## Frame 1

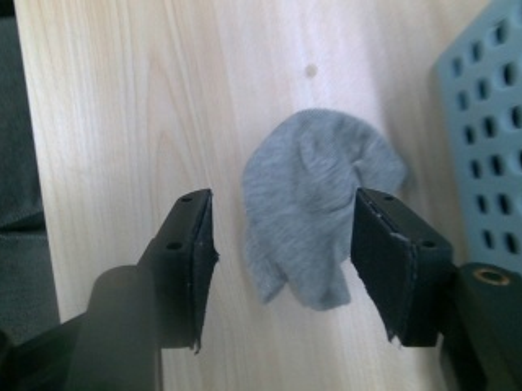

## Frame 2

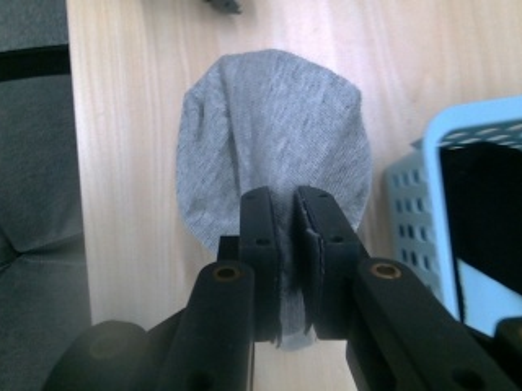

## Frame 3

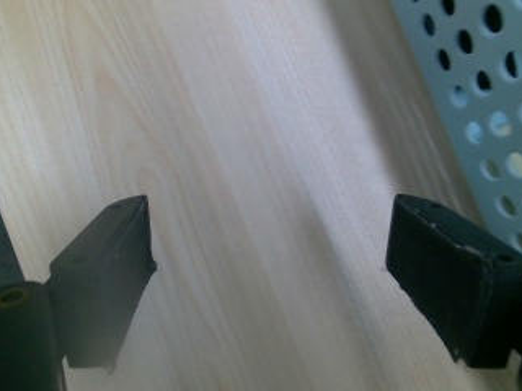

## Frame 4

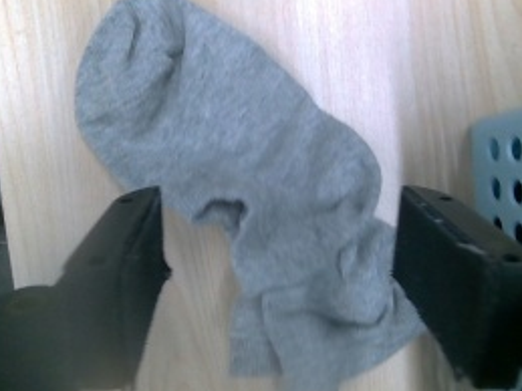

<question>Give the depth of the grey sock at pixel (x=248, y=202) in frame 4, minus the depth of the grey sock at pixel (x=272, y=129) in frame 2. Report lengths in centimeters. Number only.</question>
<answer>5.7</answer>
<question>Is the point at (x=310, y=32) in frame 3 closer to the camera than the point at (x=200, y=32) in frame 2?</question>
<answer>yes</answer>
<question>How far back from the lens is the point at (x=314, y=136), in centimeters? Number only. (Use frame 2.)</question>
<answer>12.4</answer>
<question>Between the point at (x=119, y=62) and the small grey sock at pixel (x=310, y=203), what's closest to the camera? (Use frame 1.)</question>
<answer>small grey sock at pixel (x=310, y=203)</answer>
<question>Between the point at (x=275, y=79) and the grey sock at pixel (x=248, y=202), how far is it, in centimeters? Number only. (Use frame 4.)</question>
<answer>5.3</answer>
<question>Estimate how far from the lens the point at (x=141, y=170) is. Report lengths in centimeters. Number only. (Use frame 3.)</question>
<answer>16.5</answer>
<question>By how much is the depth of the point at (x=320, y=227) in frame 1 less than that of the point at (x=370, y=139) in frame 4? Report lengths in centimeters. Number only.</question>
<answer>5.2</answer>
